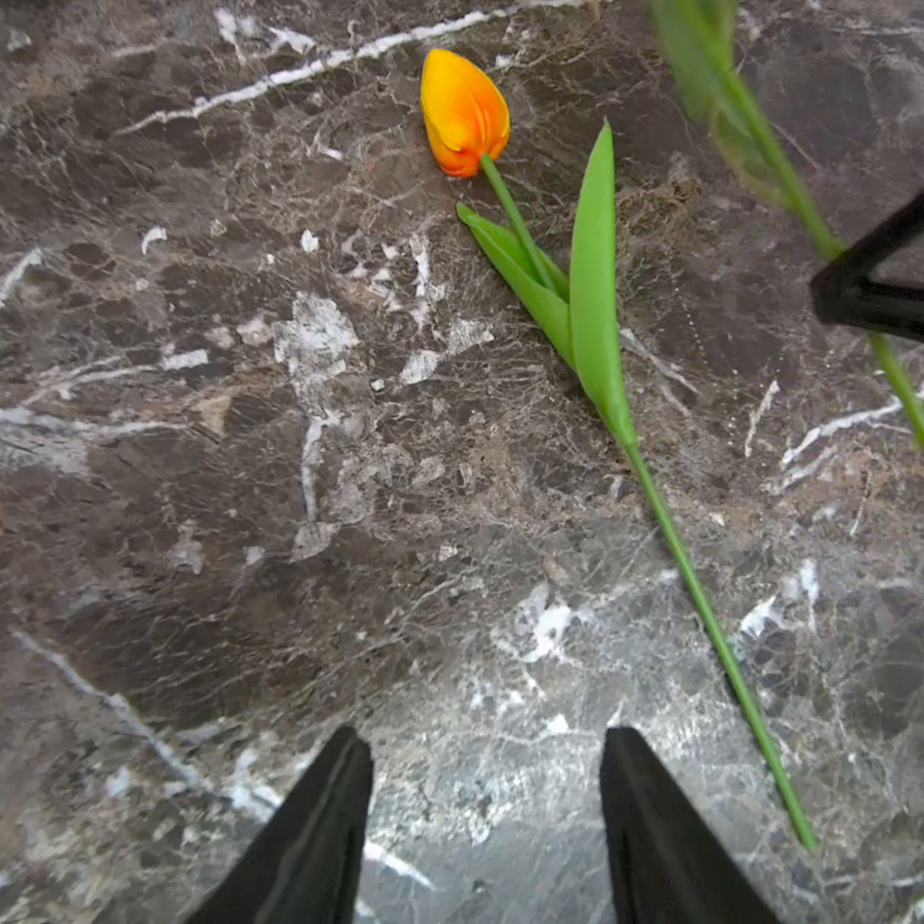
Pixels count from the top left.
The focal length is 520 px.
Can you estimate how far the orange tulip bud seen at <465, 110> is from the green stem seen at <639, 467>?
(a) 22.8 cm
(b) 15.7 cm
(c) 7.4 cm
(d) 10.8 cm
b
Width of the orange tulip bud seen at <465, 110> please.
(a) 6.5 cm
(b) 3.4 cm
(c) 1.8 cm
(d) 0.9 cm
b
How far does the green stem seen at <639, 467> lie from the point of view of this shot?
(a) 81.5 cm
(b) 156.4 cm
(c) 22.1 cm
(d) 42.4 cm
c
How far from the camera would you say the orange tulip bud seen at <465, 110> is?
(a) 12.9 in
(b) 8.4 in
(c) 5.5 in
b
